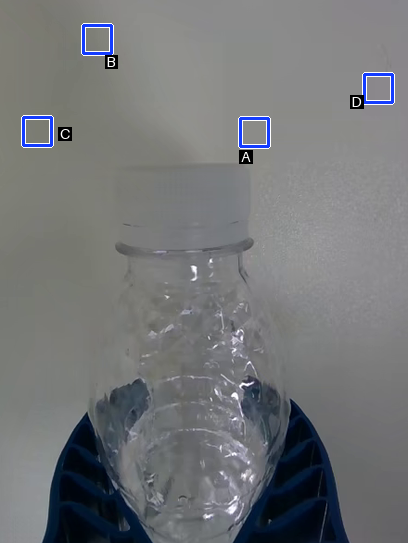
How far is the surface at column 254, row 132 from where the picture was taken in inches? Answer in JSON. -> {"value_in": 5.3}
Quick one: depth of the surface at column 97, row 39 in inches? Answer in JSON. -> {"value_in": 5.2}
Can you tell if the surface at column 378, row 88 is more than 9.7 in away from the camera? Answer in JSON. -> {"value": false}
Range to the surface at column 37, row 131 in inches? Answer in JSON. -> {"value_in": 5.4}
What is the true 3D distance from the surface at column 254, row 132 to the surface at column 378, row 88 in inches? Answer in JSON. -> {"value_in": 1.8}
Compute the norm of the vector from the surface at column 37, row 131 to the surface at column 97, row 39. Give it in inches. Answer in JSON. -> {"value_in": 1.6}
